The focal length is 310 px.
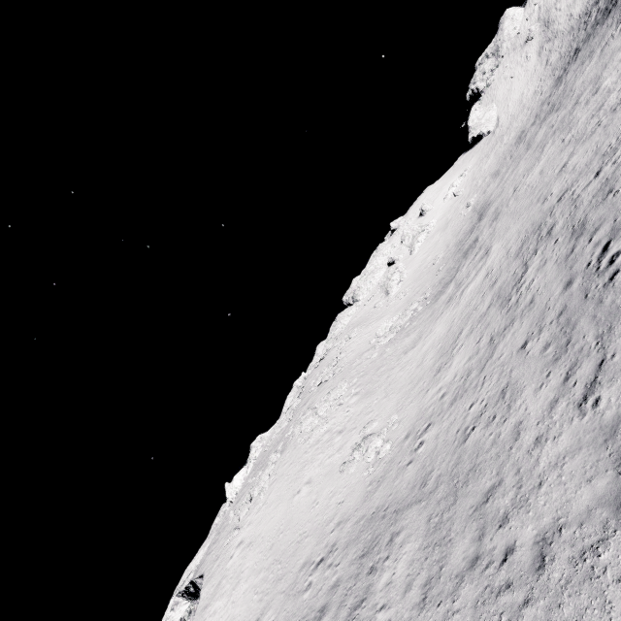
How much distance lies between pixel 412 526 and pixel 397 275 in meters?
52.8

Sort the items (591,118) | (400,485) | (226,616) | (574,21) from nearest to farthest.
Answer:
(400,485) < (226,616) < (591,118) < (574,21)

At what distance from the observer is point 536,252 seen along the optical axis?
18484mm

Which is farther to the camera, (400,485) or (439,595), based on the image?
(400,485)

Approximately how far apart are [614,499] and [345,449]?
61.6 feet

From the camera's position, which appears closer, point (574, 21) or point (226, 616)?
point (226, 616)

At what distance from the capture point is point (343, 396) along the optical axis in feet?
105

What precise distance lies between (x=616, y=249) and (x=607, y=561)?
35.4 feet

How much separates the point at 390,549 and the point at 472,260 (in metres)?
28.0

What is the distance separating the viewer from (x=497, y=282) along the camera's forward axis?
840 inches

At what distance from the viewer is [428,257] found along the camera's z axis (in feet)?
192

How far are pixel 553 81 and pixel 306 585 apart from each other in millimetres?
79245

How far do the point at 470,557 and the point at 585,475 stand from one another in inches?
155

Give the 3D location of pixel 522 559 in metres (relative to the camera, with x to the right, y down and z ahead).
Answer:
(5.03, 5.90, 7.36)

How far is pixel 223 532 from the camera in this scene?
32.7 meters

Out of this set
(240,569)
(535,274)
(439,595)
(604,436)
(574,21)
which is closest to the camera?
(604,436)

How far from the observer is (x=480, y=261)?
93.9 feet

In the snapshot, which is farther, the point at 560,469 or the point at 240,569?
the point at 240,569

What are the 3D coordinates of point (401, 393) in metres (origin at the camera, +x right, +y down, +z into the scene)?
(6.84, 6.25, 23.41)

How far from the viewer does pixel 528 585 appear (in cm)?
682

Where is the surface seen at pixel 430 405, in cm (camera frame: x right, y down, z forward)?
(706, 557, 1830)

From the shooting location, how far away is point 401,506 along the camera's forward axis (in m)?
13.7

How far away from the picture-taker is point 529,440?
970cm
